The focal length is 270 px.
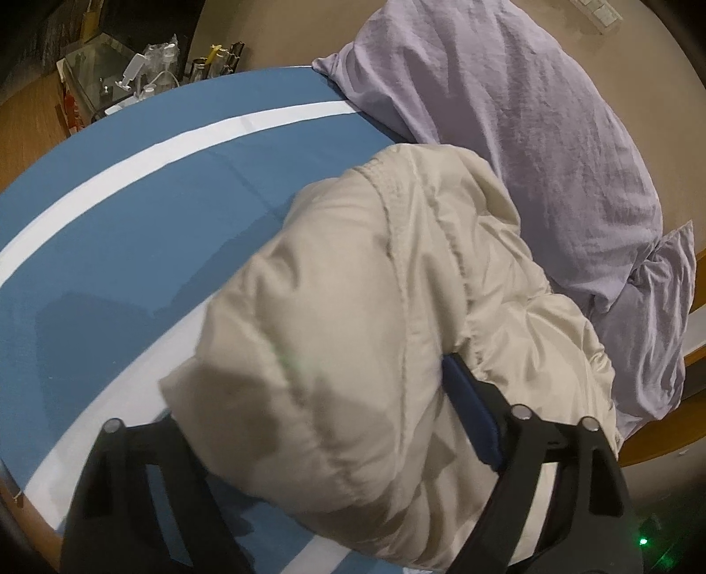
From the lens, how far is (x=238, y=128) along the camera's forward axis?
19.4 centimetres

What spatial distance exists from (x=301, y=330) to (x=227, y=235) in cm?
11.6

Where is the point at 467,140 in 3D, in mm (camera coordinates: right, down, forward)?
(142, -183, 276)

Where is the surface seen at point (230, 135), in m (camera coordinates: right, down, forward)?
(-0.103, -0.130, 0.186)

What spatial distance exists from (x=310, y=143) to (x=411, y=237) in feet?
0.590

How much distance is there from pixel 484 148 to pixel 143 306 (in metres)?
0.365

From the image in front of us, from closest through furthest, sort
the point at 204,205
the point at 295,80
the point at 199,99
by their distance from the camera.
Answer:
the point at 204,205 → the point at 199,99 → the point at 295,80

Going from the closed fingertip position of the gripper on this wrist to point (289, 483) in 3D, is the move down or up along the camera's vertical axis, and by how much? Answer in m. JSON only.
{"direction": "down", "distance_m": 0.020}

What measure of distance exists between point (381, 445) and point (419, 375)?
0.031 m

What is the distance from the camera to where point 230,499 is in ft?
0.287

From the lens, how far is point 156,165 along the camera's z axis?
0.465 ft

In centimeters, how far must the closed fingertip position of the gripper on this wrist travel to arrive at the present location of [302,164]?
16.0

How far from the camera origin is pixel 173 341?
0.369 feet

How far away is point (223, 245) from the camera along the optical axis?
147 mm

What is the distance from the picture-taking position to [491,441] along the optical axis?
0.061 metres

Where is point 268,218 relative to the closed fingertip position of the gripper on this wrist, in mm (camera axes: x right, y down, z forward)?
(-55, -81, 37)

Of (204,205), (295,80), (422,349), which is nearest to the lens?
(422,349)

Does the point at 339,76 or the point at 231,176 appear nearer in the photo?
the point at 231,176

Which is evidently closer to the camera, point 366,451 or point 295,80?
point 366,451

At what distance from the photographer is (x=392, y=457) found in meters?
0.068

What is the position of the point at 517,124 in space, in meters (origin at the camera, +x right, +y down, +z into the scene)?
(0.199, -0.198, 0.236)

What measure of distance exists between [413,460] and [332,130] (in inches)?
11.35

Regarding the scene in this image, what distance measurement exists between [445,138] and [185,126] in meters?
0.290

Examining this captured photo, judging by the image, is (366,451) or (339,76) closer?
(366,451)

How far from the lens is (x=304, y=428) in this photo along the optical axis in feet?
0.196

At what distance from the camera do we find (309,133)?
0.232 meters

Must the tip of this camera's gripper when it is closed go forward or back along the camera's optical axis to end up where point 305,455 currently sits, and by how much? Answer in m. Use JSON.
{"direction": "back", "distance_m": 0.071}
